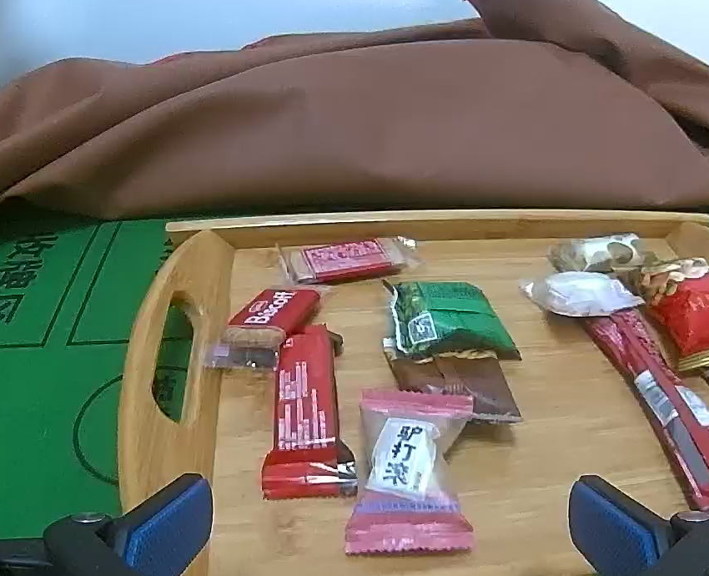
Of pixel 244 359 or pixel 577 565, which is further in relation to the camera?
pixel 244 359

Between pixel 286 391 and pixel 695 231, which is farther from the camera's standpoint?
pixel 695 231

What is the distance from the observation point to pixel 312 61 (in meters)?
0.45

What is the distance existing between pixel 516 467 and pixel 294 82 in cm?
31.5

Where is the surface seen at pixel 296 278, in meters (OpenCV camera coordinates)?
(-0.032, -0.006, 0.347)

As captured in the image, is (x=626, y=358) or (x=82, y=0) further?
(x=82, y=0)

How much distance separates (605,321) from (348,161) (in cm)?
20.9

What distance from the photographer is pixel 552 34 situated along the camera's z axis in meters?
0.62

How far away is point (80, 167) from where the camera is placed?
0.40m

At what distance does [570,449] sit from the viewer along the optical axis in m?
0.26

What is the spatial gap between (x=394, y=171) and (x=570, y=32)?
12.85 inches

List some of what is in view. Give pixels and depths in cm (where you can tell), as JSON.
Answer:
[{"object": "snack wrappers", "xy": [308, 406], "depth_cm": 25.7}, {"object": "snack tray", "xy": [566, 557]}]

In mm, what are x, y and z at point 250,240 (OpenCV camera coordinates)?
(-64, -30, 383)

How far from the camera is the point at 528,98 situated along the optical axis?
19.60 inches

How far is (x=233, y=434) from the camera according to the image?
26.3cm

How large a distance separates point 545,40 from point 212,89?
1.301 feet

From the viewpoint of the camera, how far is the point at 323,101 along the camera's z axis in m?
0.44

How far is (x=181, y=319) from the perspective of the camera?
334 millimetres
